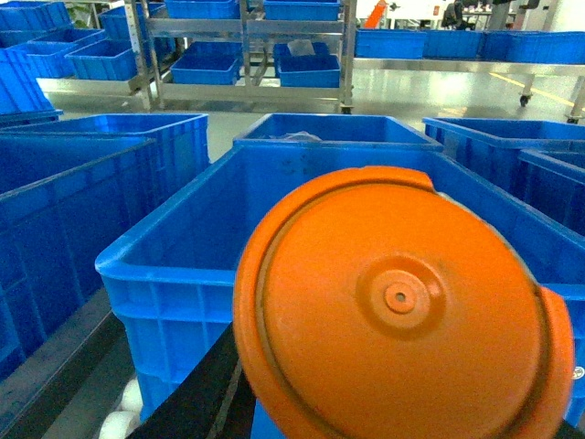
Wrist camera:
d(the orange cap at x=402, y=312, pixel x=144, y=187) (cm) = 60.6
d(pixel x=17, y=110, pixel x=297, y=224) (cm) = 114.8
d(pixel x=535, y=347, pixel x=360, y=180) (cm) = 4.2
d(pixel x=516, y=424, pixel x=467, y=276) (cm) = 2.6
sensor-to-orange cap at x=402, y=312 distance (cm) = 6.3
range to pixel x=516, y=424 (cm) = 6.2
